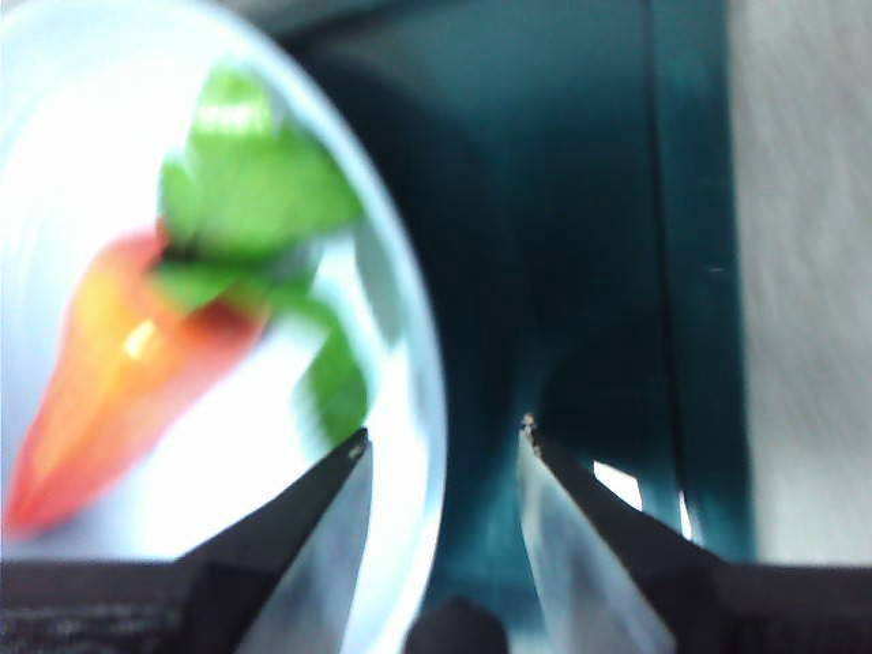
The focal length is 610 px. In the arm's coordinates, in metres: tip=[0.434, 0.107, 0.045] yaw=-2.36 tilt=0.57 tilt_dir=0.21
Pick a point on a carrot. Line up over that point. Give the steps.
Carrot: pixel (116, 375)
Going straight down, the gripper lands at: (498, 445)
Gap right in the image ≈ -0.074 m
Gap up in the image ≈ 0.017 m
Image right, in the arm's axes = (cos(yaw), sin(yaw)) = (cos(-2.36), sin(-2.36)) = (-0.710, -0.704)
Image up, in the arm's axes = (-sin(yaw), cos(yaw)) = (0.704, -0.710)
Move = gap right × image right + gap up × image up = -0.074 × (-0.710, -0.704) + 0.017 × (0.704, -0.710) = (0.065, 0.040) m
Goal = tip + move = (0.434, 0.107) + (0.065, 0.040) = (0.499, 0.147) m
Length of the move = √(0.065² + 0.040²) = 0.076 m
Already lined up (within 0.02 m)? 0.076 ≥ 0.02, so no
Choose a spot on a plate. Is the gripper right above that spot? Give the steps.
Plate: pixel (410, 410)
Going straight down, the gripper lands at: (498, 445)
Gap right in the image ≈ -0.021 m
Gap up in the image ≈ 0.008 m
Image right, in the arm's axes = (cos(yaw), sin(yaw)) = (cos(-2.36), sin(-2.36)) = (-0.710, -0.704)
Image up, in the arm's axes = (-sin(yaw), cos(yaw)) = (0.704, -0.710)
Move = gap right × image right + gap up × image up = -0.021 × (-0.710, -0.704) + 0.008 × (0.704, -0.710) = (0.021, 0.009) m
Goal = tip + move = (0.434, 0.107) + (0.021, 0.009) = (0.455, 0.116) m
Length of the move = √(0.021² + 0.009²) = 0.023 m
Lined up (within 0.02 m)? 0.023 ≥ 0.02, so no
